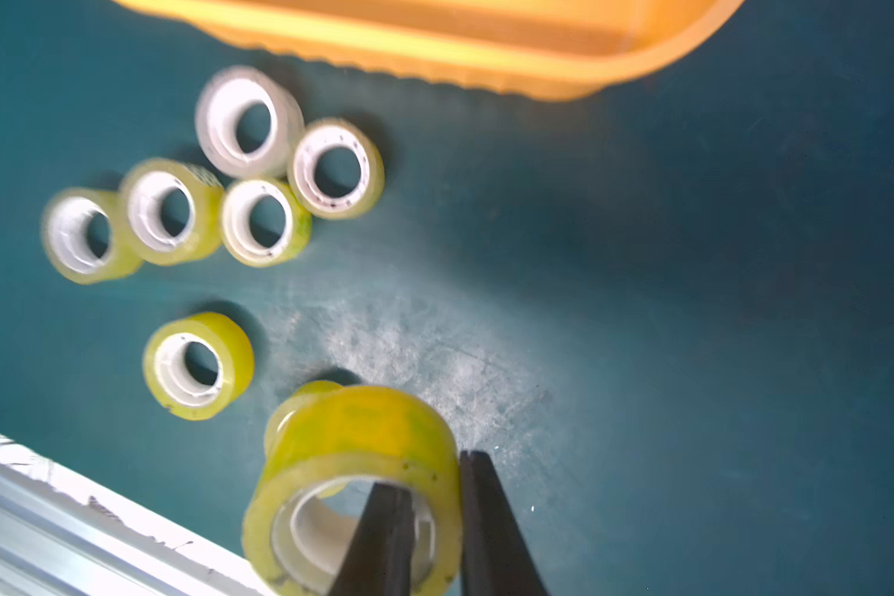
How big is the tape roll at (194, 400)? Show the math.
Physical span ~ 4.7 cm
Endpoints: (168, 323), (228, 402)
Span in the image = sqrt((228 - 168)**2 + (402 - 323)**2) = 99 px
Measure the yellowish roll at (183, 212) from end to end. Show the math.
Physical span ~ 4.6 cm
Endpoints: (121, 209), (217, 215)
Span in the image = sqrt((217 - 121)**2 + (215 - 209)**2) = 96 px
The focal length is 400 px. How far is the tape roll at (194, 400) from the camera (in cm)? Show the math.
Depth = focal length * physical span / span in the image = 400 * 4.7 / 99 = 19.0 cm
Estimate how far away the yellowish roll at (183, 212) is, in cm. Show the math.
Depth = focal length * physical span / span in the image = 400 * 4.6 / 96 = 19.2 cm
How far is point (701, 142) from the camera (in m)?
0.176
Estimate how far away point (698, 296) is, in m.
0.180
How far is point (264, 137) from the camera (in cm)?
20.0
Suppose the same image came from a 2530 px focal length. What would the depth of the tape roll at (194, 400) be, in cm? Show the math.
Depth = focal length * physical span / span in the image = 2530 * 4.7 / 99 = 120.1 cm
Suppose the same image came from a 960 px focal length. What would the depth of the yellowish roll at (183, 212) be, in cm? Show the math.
Depth = focal length * physical span / span in the image = 960 * 4.6 / 96 = 46.0 cm
